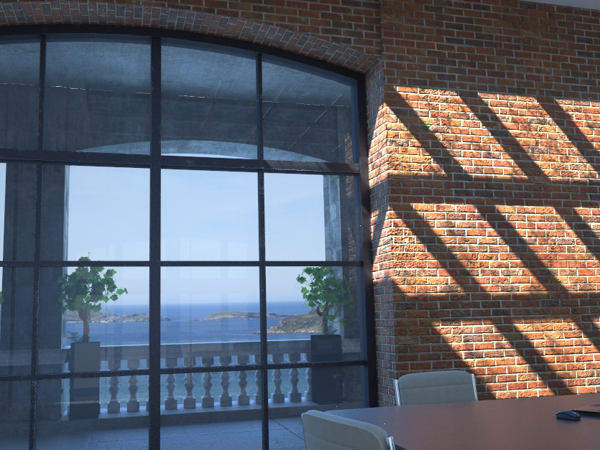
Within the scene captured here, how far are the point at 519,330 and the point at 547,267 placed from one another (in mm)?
606

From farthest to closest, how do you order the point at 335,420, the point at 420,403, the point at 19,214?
the point at 19,214, the point at 420,403, the point at 335,420

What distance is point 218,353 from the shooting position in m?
5.02

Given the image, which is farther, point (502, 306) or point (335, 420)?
point (502, 306)

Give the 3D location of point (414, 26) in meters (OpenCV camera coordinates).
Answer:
(0.96, -1.66, 5.39)

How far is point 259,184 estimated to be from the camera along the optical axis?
5298 millimetres

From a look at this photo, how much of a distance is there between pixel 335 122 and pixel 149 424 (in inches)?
115

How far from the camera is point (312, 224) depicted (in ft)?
17.7

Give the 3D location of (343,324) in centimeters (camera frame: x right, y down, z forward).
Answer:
(36, 84, 534)

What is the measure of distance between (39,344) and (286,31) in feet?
10.1

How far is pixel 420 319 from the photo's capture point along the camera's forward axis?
5.01 metres

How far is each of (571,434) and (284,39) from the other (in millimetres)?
3948

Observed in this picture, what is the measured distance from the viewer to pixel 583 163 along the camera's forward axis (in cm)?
565

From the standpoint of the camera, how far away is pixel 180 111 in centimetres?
523

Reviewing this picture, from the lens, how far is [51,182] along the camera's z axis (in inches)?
192

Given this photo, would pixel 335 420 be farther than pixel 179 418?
No

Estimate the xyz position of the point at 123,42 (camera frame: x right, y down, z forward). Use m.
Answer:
(-1.43, -1.48, 5.18)

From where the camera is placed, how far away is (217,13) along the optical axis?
16.3ft

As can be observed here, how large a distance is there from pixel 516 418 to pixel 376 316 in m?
2.69

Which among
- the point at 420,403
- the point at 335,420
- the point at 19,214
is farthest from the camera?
the point at 19,214

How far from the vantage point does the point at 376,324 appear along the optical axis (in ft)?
17.3

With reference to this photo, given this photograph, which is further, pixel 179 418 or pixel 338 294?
pixel 338 294

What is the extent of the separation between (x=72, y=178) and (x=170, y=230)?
0.85m
